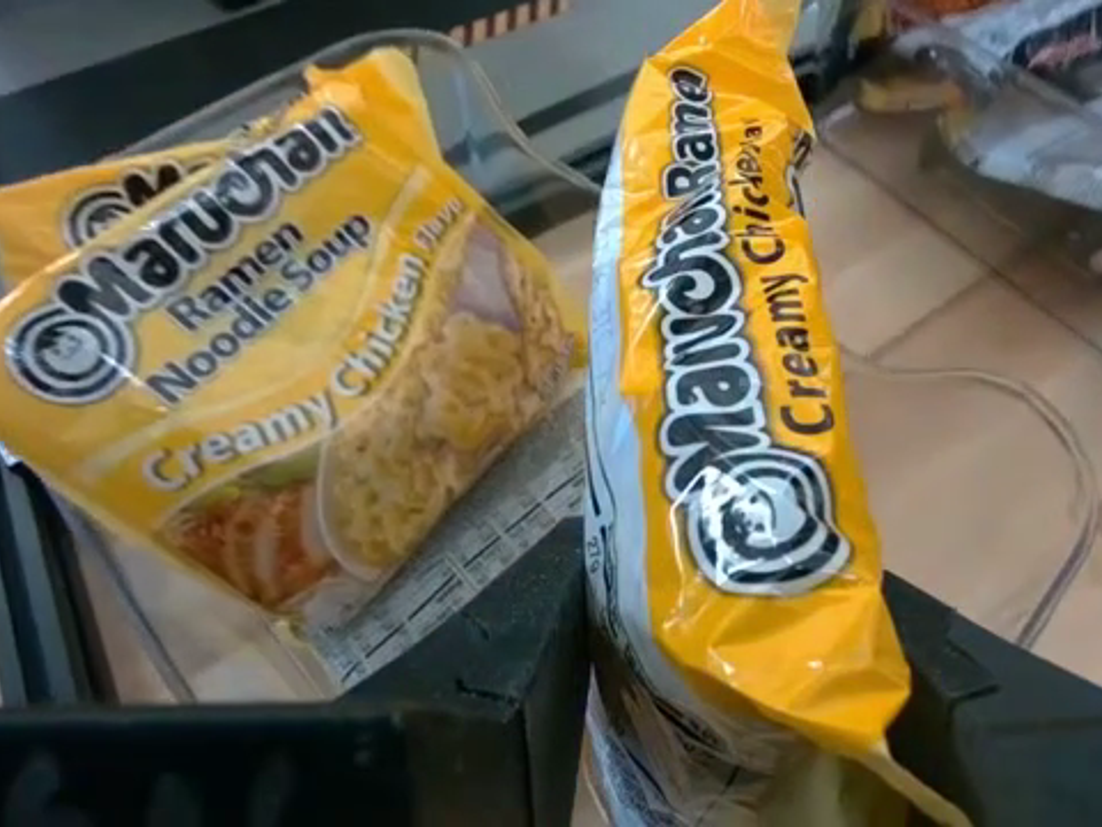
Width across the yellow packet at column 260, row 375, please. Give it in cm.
12.9 centimeters
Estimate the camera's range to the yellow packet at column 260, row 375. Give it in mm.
181 millimeters
